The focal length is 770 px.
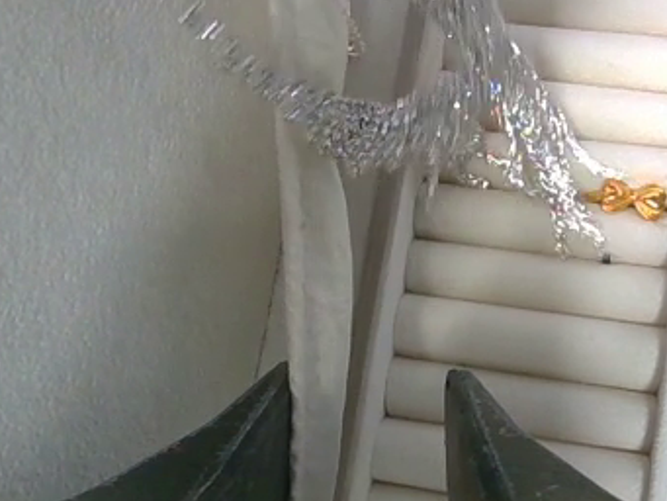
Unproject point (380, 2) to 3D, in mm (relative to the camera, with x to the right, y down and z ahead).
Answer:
(11, -54, 172)

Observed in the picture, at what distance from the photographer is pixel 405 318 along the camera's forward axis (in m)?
0.173

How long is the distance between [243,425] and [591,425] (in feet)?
0.273

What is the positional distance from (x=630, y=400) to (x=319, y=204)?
77 mm

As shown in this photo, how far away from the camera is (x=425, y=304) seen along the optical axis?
0.563ft

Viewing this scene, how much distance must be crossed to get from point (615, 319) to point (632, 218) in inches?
0.90

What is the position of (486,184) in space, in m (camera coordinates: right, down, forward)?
(0.035, -0.015, 0.171)

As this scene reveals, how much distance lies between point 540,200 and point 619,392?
4.5 centimetres

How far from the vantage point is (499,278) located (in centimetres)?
16.7

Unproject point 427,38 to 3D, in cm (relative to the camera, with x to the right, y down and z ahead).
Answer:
(2.1, -4.8, 17.4)

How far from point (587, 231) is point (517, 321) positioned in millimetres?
25

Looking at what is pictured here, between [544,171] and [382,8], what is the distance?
0.051 meters

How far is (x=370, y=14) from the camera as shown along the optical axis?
17.0cm

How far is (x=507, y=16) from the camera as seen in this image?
176 mm

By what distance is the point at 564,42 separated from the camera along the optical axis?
172 millimetres

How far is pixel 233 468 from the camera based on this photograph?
95 mm

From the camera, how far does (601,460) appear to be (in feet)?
0.510

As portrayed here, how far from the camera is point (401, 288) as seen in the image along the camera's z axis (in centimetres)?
17.6
